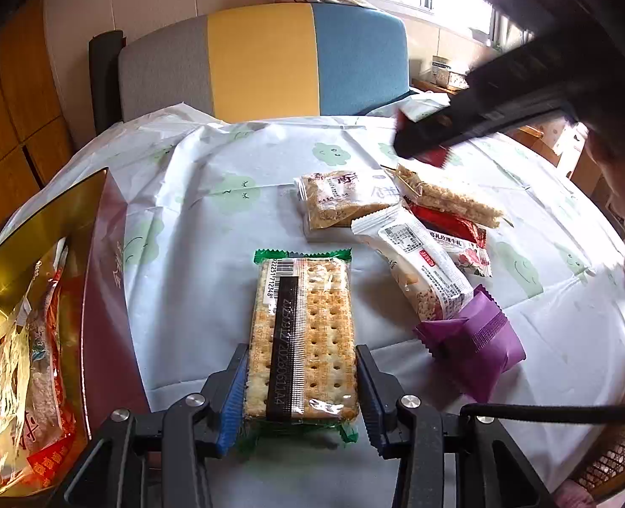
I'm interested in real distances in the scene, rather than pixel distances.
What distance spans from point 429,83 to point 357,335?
4.373 feet

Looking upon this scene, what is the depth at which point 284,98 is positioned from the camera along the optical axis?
31.86 inches

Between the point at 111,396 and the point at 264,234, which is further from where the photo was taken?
the point at 264,234

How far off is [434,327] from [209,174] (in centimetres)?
25.1

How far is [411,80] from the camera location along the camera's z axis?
1.06 meters

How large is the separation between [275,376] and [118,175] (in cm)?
37.1

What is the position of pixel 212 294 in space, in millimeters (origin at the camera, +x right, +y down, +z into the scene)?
(-61, 24, 149)

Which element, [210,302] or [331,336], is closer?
[331,336]

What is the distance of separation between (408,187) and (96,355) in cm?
22.1

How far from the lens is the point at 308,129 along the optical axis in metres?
0.35

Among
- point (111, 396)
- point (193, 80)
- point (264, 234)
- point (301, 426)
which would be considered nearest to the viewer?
point (111, 396)

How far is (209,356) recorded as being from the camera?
12.0cm

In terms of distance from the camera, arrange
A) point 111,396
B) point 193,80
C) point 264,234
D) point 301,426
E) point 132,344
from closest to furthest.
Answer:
1. point 111,396
2. point 301,426
3. point 132,344
4. point 264,234
5. point 193,80

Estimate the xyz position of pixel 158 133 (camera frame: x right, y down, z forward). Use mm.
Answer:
(-298, -248, 409)

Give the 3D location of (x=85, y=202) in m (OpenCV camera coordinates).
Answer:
(-0.242, -0.065, 0.197)

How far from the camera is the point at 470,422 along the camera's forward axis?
0.06 meters

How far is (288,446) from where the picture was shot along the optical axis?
90 millimetres

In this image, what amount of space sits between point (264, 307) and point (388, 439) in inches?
3.22

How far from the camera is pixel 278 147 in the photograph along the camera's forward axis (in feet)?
1.00

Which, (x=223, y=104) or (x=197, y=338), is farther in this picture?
(x=223, y=104)

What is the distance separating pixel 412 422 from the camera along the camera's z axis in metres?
0.06

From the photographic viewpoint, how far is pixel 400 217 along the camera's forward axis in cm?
16.8

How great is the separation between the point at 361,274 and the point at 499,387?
114 mm
